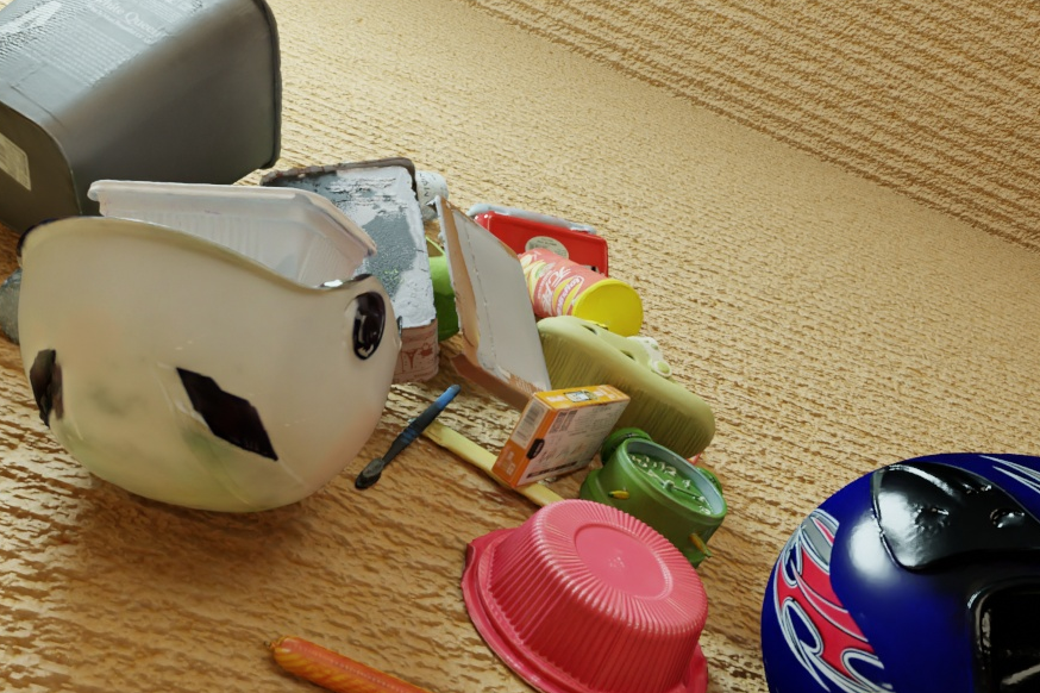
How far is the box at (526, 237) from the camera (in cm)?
129.4
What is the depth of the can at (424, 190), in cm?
127.1
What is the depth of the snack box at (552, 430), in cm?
90.1
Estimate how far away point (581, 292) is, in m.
1.085
